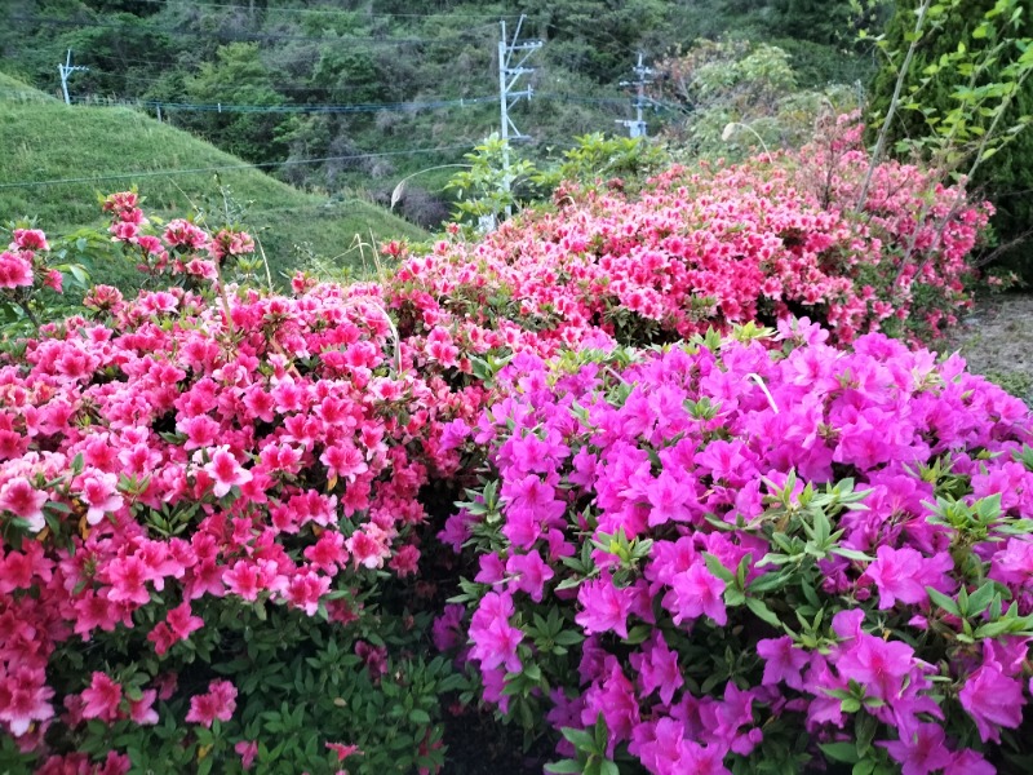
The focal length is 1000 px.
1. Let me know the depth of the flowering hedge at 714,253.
4.44 m.
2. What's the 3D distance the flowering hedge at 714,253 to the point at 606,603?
1.70 m.
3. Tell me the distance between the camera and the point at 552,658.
3.69 m.
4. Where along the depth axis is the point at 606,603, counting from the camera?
3.62 m.
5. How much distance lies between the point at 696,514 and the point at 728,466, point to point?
0.21 m.
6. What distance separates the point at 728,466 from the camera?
3.66 m.
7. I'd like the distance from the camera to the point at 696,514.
3.66 m.
